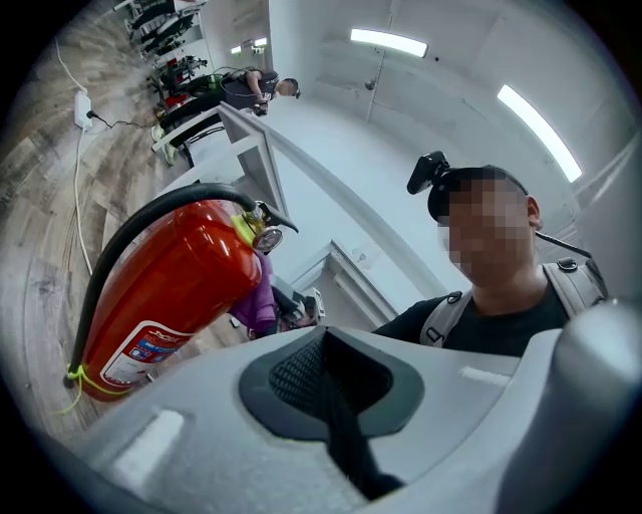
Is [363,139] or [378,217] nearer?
[378,217]

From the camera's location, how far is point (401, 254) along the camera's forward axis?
1433 millimetres

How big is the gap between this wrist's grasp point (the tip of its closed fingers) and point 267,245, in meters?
0.11

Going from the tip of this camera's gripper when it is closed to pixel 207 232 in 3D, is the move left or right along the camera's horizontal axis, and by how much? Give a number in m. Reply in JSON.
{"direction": "left", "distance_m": 0.106}

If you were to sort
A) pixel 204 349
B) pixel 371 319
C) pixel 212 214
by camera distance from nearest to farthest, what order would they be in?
1. pixel 212 214
2. pixel 204 349
3. pixel 371 319

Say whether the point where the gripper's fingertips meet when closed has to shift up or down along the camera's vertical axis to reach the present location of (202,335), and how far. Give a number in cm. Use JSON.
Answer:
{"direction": "down", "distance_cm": 24.9}

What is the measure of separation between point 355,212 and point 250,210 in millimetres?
1552

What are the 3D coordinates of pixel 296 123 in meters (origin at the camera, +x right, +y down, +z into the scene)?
(-0.428, -2.104, 1.979)

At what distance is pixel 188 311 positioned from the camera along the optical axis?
0.11m

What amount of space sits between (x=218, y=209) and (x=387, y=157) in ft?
7.65

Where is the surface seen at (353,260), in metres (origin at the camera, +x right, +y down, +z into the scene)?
(0.162, 0.031, 0.797)

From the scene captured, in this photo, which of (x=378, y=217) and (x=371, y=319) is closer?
(x=371, y=319)

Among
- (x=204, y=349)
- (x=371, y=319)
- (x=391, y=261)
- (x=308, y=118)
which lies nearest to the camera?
(x=204, y=349)

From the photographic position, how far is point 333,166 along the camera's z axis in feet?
5.42

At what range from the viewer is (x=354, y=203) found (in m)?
1.58

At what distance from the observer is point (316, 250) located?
1411 millimetres

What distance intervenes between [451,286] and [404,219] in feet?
2.75

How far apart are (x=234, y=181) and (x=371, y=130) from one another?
2.26 metres

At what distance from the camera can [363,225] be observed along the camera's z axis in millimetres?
1525

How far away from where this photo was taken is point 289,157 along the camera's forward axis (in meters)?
1.85

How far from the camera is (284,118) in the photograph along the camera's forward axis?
6.699 feet

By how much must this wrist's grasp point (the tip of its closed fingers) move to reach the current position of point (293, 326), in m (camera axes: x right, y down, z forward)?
(-0.065, 0.085, 0.163)

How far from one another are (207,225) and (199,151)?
331.2 cm

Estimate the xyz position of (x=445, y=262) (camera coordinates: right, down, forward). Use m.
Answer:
(1.258, 0.081, 1.310)

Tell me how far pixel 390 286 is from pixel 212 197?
1.45 m

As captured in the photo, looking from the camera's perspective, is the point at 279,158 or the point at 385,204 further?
the point at 279,158

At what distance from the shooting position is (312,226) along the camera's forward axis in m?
1.50
